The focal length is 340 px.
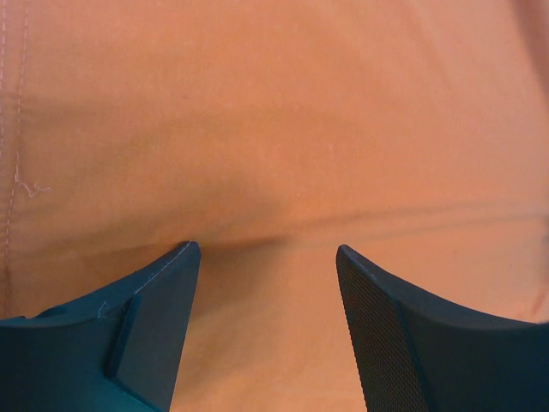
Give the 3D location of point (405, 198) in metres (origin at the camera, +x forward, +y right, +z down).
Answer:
(0.224, 0.092, -0.007)

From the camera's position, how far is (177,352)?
11.9cm

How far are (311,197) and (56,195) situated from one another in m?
0.119

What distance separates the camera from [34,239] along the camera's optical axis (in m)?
0.120

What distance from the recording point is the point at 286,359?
0.618ft

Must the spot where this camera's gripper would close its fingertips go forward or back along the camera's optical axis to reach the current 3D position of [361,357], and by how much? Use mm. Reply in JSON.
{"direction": "back", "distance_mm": 41}

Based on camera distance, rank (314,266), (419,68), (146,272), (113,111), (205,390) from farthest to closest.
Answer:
(419,68) → (314,266) → (205,390) → (113,111) → (146,272)

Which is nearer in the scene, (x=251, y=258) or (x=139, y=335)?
(x=139, y=335)

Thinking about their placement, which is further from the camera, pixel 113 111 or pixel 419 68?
pixel 419 68

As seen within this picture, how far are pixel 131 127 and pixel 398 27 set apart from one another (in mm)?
169

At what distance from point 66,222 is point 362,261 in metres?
0.110

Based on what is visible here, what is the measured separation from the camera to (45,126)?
0.387 ft

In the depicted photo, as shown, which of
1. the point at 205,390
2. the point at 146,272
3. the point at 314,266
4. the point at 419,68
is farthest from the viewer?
the point at 419,68

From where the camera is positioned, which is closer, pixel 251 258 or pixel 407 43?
pixel 251 258

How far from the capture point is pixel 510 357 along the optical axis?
46 mm

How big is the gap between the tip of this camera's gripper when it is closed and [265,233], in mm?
22

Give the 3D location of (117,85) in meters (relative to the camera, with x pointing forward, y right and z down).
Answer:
(0.128, -0.058, -0.047)

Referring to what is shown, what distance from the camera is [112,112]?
0.421 feet

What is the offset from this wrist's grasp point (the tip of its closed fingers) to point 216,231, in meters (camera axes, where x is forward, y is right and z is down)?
(0.007, -0.022, -0.008)

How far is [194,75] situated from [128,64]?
2.7 centimetres

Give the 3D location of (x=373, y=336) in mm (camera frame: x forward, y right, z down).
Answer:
(95, 30, 36)

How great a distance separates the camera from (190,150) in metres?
0.146

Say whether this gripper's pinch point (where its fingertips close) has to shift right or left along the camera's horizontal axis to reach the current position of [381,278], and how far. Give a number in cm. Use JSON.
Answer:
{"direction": "right", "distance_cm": 3.5}

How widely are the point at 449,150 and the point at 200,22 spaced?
195 mm

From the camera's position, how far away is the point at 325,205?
0.189 metres

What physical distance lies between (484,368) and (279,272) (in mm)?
130

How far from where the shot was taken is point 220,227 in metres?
0.158
